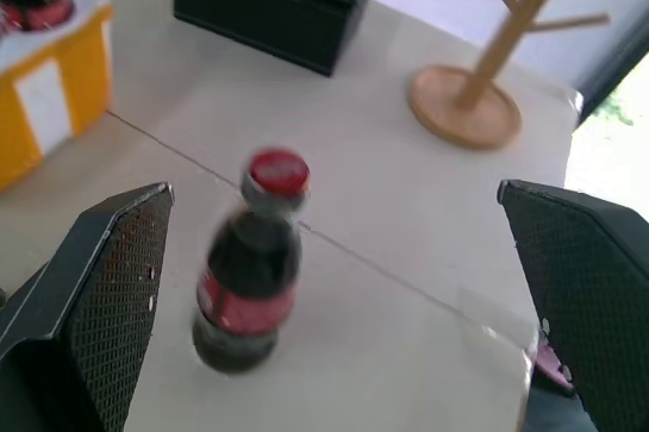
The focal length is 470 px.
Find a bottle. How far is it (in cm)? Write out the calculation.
Location: (244, 295)
Opposite edges: (212, 246), (296, 275)
Size in pixels = sqrt((296 - 212)^2 + (275 - 246)^2) = 89 px
Real size ≈ 4.4 cm
Distance = focal length * real size / size in pixels = 470 * 4.4 / 89 = 23.2 cm
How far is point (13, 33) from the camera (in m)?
0.327
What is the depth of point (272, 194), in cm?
18.4
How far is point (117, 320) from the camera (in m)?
0.072
